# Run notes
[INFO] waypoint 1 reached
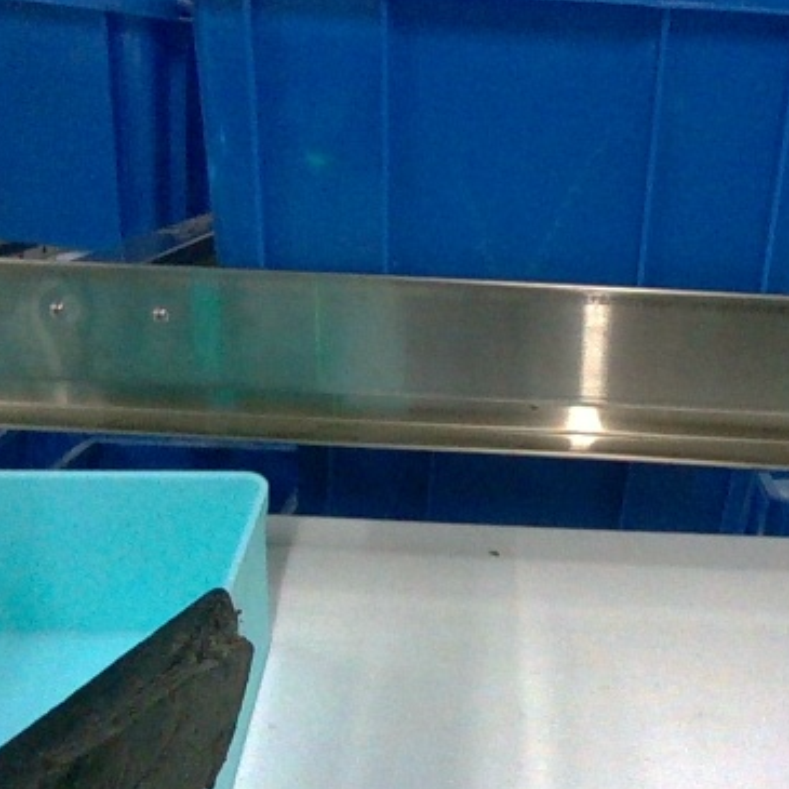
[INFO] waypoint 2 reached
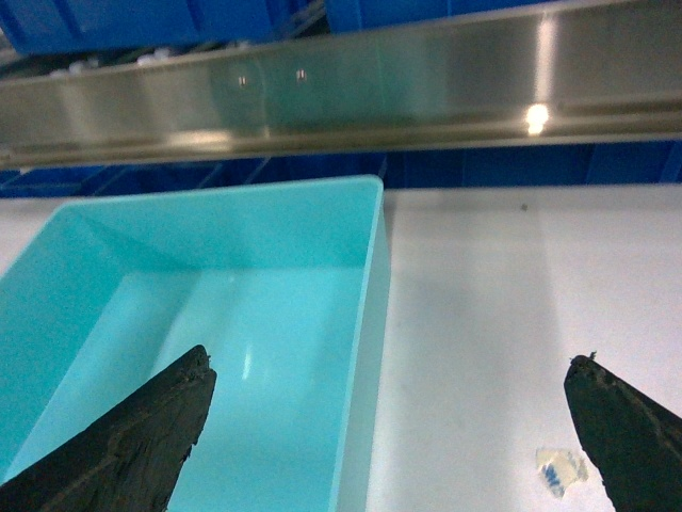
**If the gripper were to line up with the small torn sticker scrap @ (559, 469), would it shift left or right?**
Right.

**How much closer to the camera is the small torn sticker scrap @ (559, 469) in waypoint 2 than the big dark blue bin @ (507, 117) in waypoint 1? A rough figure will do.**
17 centimetres.

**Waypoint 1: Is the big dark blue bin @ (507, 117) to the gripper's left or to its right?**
Left.

